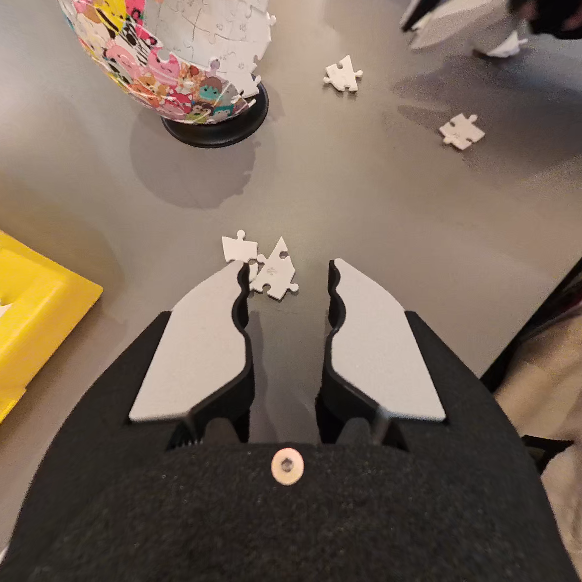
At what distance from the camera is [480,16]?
15.8cm

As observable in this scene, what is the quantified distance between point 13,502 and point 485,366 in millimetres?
279

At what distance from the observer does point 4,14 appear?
0.830 feet

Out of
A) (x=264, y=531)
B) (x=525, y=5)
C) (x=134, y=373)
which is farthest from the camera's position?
(x=525, y=5)

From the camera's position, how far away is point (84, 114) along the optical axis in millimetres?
219

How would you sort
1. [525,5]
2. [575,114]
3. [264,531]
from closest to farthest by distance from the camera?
[264,531] < [525,5] < [575,114]

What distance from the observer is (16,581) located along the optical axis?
0.04 meters

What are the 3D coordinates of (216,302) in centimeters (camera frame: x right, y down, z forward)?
(-2.7, 0.4, 9.7)

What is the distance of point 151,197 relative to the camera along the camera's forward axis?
0.650 feet

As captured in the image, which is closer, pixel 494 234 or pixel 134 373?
pixel 134 373

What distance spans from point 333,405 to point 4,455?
20.1 cm

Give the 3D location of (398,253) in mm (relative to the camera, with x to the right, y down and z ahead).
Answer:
(75, -27, 184)

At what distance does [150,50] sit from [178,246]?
107 millimetres

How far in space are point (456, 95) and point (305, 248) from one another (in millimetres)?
194

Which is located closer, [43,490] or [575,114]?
[43,490]

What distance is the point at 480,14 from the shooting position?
0.16m

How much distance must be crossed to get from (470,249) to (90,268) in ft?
0.87

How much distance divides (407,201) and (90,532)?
0.720 ft

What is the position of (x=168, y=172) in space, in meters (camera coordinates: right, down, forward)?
(-0.096, -0.094, 0.204)

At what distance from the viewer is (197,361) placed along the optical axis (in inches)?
2.94

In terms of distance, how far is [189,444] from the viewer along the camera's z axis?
0.07 metres

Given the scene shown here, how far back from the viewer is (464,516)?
0.145 feet

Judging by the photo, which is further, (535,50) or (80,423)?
(535,50)
